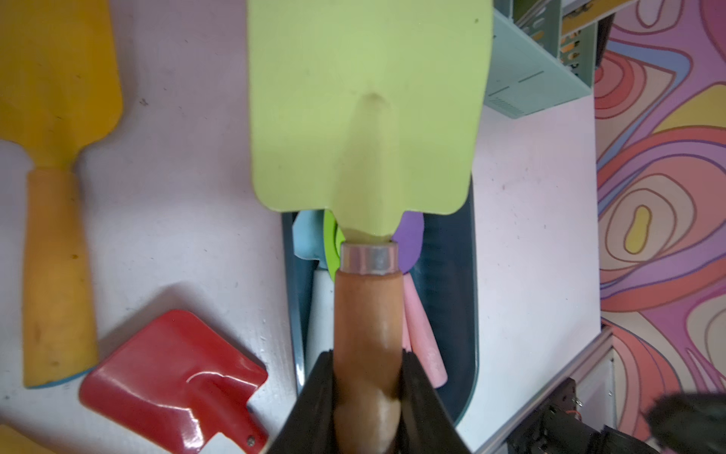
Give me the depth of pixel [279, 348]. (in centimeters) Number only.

20.7

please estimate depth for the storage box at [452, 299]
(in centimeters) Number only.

25.4

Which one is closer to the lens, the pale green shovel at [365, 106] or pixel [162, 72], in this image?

pale green shovel at [365, 106]

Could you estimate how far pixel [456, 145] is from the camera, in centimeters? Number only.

8.8

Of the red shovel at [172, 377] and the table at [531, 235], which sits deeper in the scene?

table

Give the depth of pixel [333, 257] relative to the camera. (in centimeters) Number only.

20.1

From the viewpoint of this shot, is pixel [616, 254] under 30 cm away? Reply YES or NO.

NO

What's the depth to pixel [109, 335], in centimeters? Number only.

15.7

